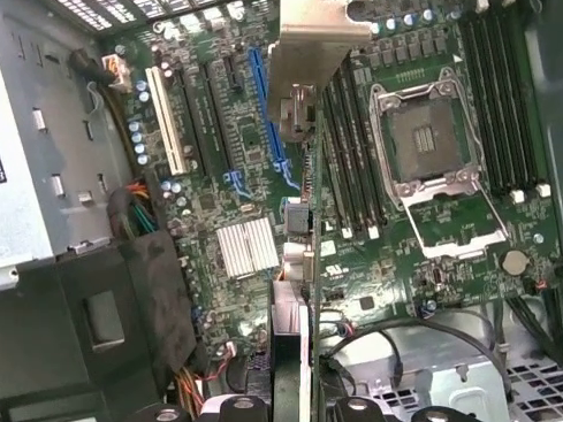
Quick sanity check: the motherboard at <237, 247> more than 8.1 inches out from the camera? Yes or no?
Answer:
yes
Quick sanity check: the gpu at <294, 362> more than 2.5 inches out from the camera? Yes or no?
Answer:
yes
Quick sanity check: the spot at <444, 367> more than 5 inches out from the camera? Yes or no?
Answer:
yes
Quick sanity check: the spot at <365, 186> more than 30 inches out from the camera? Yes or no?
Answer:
no
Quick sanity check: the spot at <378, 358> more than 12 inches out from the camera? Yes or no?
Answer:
yes
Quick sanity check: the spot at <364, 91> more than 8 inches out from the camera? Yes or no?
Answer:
yes
